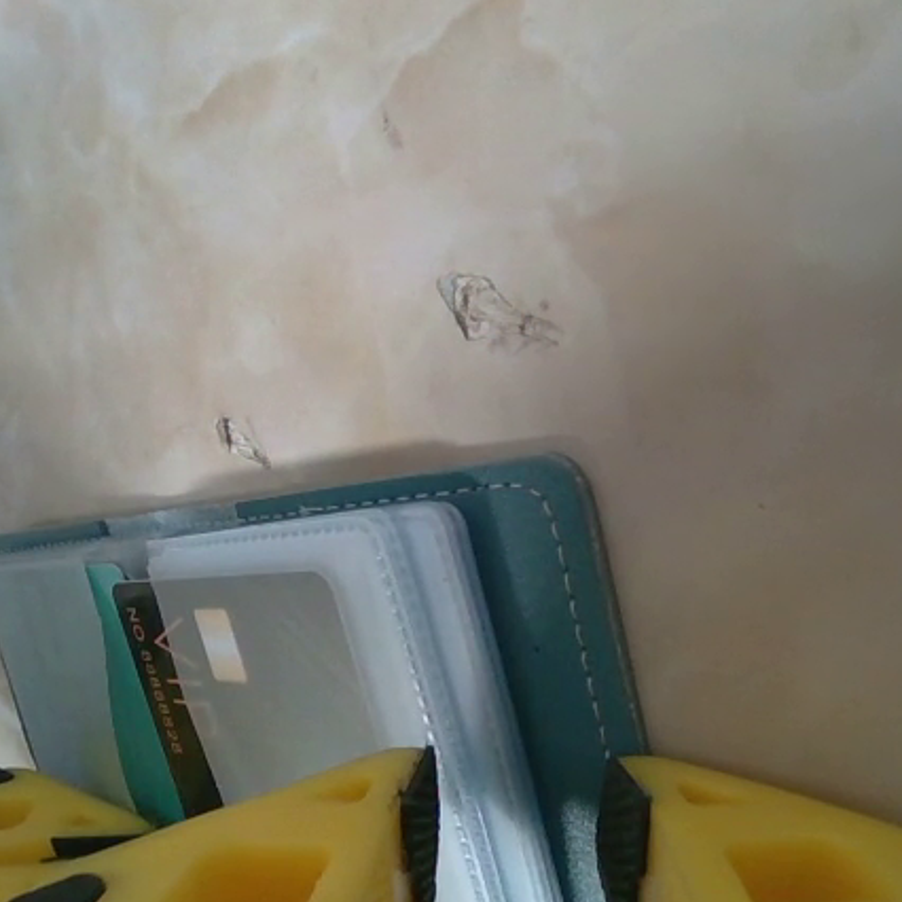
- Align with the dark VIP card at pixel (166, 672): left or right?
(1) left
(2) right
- 1
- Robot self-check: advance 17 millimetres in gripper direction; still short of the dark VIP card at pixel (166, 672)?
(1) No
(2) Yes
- 2
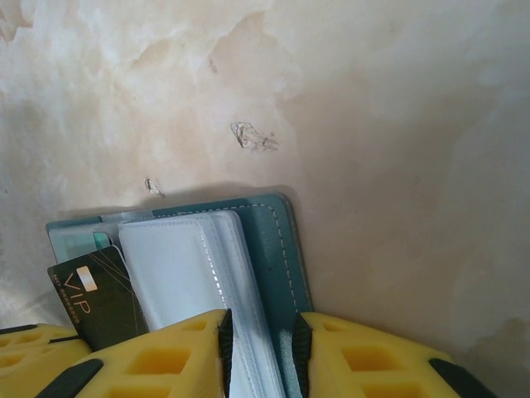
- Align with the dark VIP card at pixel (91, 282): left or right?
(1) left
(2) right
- 1
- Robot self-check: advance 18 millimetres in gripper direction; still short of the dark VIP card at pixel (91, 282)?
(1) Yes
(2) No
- 1
